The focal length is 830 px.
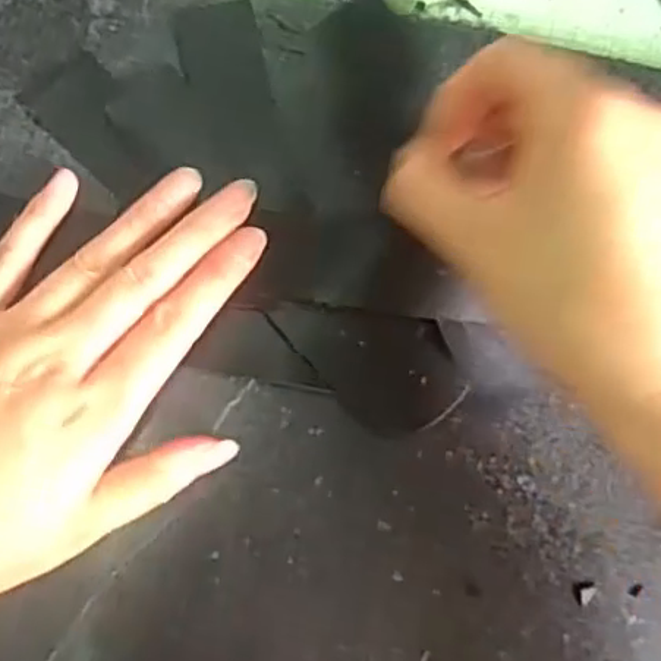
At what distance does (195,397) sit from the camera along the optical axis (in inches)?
11.96

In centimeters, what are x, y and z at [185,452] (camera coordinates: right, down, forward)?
(-5.0, 4.1, 28.7)

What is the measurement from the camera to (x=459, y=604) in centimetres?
31.1

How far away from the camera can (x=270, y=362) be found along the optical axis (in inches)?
12.12

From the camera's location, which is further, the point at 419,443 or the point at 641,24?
the point at 641,24

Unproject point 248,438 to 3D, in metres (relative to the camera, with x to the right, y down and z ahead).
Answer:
(-0.030, 0.039, 0.306)

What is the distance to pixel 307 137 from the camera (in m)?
0.319

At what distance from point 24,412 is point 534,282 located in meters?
0.161

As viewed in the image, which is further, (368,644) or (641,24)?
(641,24)

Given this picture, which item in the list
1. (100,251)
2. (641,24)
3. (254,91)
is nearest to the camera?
(100,251)

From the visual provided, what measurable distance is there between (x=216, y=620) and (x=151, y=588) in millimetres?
25

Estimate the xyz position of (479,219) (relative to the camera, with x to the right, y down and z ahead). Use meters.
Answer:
(0.045, -0.034, 0.252)

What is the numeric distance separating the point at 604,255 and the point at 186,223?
144mm

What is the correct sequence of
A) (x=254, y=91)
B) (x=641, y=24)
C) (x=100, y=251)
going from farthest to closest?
(x=641, y=24)
(x=254, y=91)
(x=100, y=251)

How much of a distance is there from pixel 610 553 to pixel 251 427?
13.7 centimetres

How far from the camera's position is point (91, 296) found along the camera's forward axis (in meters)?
0.281

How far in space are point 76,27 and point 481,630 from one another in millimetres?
275

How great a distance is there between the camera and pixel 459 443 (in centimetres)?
31.7

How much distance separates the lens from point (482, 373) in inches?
12.58

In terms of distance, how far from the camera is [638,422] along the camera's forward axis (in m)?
0.228

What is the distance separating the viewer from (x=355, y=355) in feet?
1.013

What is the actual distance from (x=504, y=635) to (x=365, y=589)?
0.052 meters
